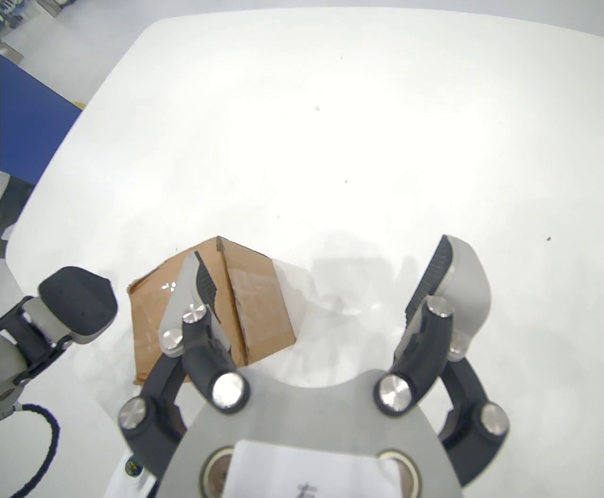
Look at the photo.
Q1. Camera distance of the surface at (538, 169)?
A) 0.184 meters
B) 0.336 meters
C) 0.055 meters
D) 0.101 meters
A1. A

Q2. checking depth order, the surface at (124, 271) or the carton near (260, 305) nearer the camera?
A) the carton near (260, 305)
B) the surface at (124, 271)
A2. A

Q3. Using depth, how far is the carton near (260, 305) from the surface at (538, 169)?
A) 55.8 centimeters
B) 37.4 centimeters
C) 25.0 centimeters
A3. C

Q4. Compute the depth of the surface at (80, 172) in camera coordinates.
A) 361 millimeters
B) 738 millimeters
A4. A

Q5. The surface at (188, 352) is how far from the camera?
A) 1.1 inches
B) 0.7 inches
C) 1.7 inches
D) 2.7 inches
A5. D

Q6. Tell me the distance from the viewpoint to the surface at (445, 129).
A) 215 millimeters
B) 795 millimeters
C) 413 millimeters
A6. A

